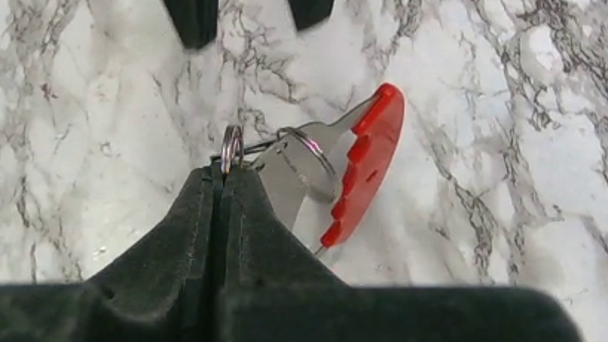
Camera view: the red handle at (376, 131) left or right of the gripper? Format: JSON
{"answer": "right"}

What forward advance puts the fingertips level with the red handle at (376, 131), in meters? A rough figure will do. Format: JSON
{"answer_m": 0.04}

